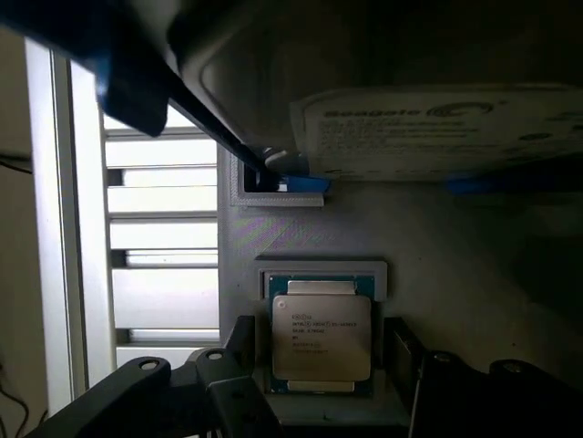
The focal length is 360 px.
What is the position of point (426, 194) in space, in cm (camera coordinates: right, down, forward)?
(6.0, -1.3, 15.9)

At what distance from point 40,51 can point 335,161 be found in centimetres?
16.3

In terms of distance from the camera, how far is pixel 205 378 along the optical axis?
0.091 m

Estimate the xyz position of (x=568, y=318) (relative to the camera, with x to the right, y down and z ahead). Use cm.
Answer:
(12.4, 4.3, 15.8)

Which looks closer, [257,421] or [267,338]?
[257,421]

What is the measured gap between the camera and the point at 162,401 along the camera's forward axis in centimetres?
9.2

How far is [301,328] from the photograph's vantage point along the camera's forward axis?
151 mm

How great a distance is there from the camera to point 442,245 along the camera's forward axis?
16.0 centimetres

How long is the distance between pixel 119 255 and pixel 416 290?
143 mm

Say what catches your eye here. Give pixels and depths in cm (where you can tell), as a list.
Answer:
- hard drive (436, 129)
- cpu (320, 335): 15.0 cm
- grey holder (322, 267): 15.3 cm

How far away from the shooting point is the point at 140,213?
17.3 centimetres

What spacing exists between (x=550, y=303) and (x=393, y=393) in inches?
3.19

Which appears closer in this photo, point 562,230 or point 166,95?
point 166,95

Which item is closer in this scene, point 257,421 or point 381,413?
point 257,421

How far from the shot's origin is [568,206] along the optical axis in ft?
0.509

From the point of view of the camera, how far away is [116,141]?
17.2cm

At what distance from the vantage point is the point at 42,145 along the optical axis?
17.1 cm

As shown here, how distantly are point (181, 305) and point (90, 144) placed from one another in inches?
3.53
